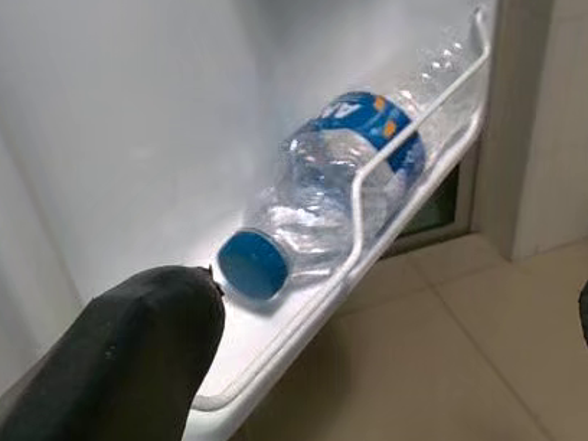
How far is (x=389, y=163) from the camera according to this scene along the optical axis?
262 millimetres

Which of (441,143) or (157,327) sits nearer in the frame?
(157,327)

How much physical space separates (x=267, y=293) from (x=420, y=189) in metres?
0.118

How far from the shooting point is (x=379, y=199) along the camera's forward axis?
266mm

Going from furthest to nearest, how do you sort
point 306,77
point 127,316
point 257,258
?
1. point 306,77
2. point 257,258
3. point 127,316

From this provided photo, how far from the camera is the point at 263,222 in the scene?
27.2 cm

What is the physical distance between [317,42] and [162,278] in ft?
0.835

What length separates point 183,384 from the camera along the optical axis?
0.284 feet

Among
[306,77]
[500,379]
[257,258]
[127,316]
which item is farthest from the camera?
[500,379]

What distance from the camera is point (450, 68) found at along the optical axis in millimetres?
349

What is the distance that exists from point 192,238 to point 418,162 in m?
0.115

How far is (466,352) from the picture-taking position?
3.419 ft

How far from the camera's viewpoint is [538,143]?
3.261 feet

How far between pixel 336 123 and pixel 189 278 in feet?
0.606

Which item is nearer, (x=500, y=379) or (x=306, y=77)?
(x=306, y=77)

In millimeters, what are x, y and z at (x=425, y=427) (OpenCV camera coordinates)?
(219, 344, 947)

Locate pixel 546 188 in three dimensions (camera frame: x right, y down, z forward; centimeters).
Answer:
(48.4, -6.2, 107.9)

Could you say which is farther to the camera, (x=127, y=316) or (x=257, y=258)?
(x=257, y=258)

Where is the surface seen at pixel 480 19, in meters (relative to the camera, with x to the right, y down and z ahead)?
(0.110, -0.118, 0.336)

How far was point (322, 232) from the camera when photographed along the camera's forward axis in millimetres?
265

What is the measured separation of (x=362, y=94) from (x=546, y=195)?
936 mm

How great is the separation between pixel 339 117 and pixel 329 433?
0.806 m

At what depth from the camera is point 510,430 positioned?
919 millimetres
